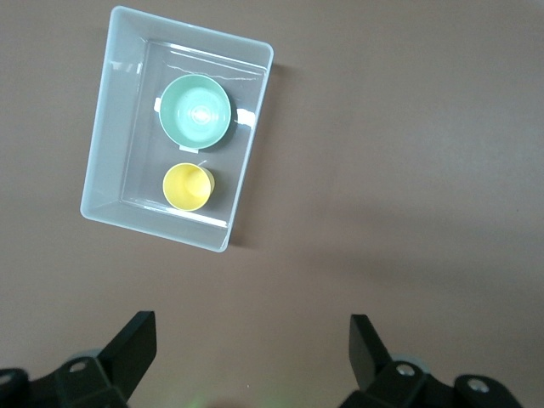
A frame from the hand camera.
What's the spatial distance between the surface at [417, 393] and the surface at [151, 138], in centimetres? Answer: 59.6 centimeters
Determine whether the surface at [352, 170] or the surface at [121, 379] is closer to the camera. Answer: the surface at [121, 379]
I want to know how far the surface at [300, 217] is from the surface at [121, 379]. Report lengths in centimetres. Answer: 50.3 centimeters
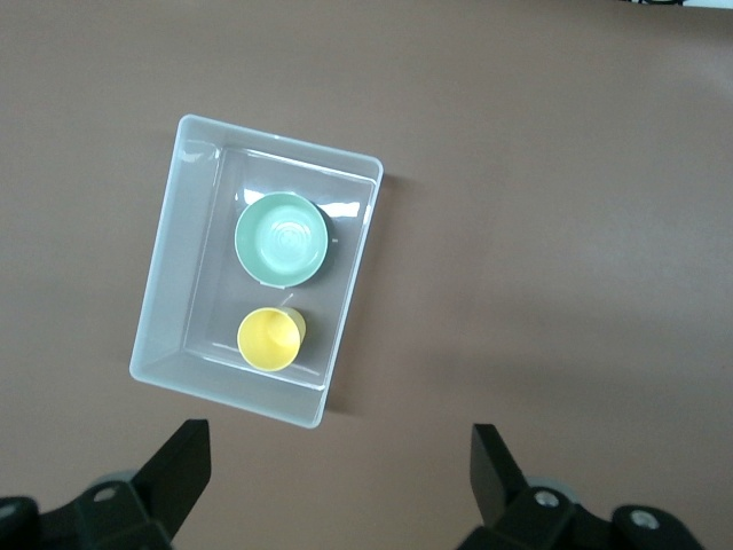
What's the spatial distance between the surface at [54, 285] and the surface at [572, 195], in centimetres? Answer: 73.3 centimeters
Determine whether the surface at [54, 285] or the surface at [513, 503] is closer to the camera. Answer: the surface at [513, 503]
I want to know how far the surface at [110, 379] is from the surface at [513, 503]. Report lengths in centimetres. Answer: 68.1 centimeters
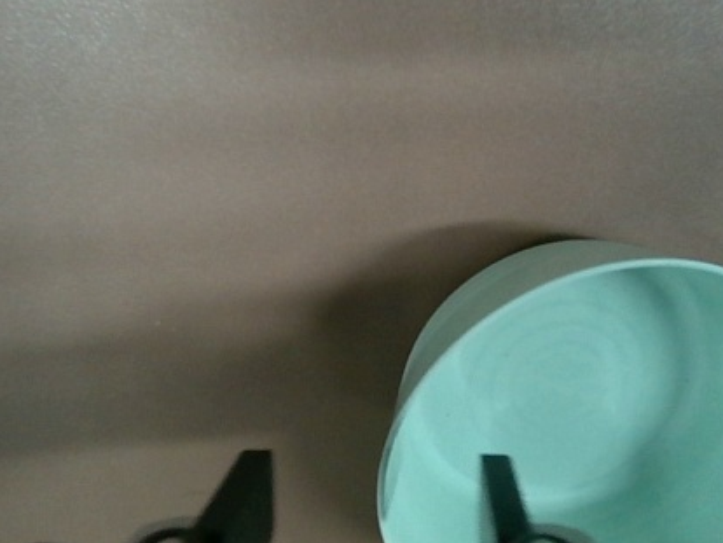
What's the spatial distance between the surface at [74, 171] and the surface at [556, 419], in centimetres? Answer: 15.5 centimeters
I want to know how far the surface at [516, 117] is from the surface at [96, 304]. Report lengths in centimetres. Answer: 12.3 centimeters
